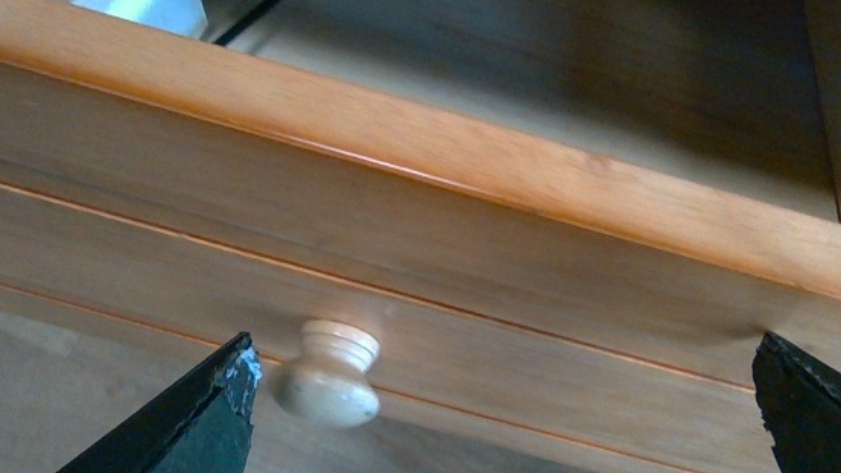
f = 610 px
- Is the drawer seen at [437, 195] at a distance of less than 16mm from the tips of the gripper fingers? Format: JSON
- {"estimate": false}
